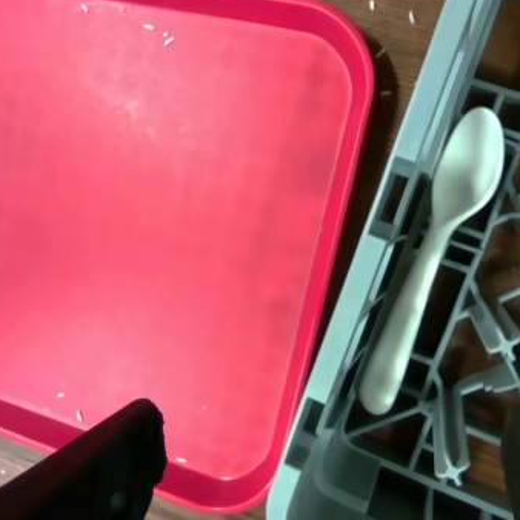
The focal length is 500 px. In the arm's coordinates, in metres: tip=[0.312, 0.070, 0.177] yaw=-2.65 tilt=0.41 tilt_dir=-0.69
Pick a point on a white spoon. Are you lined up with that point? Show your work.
White spoon: at (436, 259)
Spot straight below the gripper: (382, 299)
Offset right in the image ≈ 0.025 m
Offset up in the image ≈ 0.019 m
Image right, in the arm's axes = (cos(yaw), sin(yaw)) = (cos(-2.65), sin(-2.65)) = (-0.882, -0.472)
Image up, in the arm's axes = (-sin(yaw), cos(yaw)) = (0.472, -0.882)
Move = offset right × image right + offset up × image up = 0.025 × (-0.882, -0.472) + 0.019 × (0.472, -0.882) = (-0.013, -0.029) m
New position = tip + move = (0.312, 0.070) + (-0.013, -0.029) = (0.299, 0.041) m
Length of the move = √((-0.013)² + (-0.029)²) = 0.032 m
Lined up (within 0.02 m)? 0.032 ≥ 0.02, so no
